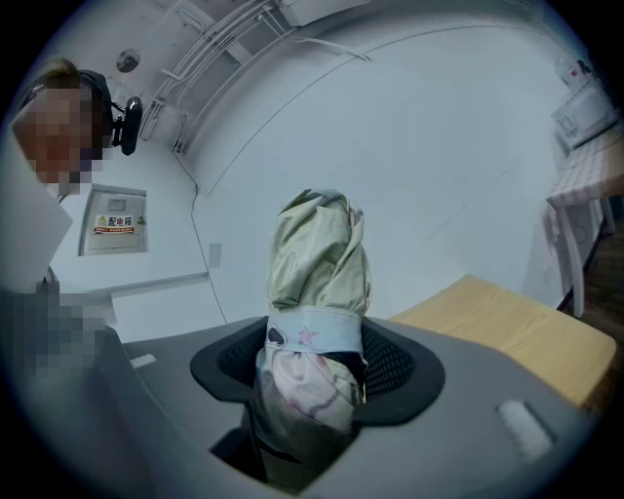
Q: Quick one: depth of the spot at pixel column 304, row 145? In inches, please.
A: 27.6in.
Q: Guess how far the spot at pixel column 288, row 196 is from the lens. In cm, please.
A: 75.5cm.
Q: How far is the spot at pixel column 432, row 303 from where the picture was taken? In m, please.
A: 0.455m.
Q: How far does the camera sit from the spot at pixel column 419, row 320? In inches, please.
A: 16.7in.
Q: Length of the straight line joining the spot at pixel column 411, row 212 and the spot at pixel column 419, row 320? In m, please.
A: 0.415m.
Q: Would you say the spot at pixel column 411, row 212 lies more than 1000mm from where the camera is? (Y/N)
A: N.
